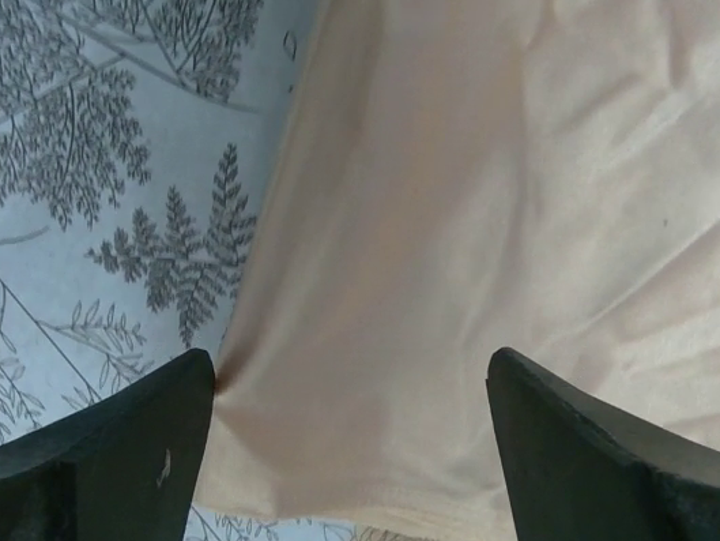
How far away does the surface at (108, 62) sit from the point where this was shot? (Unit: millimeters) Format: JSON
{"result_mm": 161}
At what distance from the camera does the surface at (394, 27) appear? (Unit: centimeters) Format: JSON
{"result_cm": 15.6}
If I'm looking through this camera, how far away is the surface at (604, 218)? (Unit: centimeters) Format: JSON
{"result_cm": 16.8}
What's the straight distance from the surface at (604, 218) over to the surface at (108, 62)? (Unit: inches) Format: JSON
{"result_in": 5.7}
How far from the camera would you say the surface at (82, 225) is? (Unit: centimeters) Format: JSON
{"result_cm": 17.0}
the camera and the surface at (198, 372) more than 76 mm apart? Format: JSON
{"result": true}
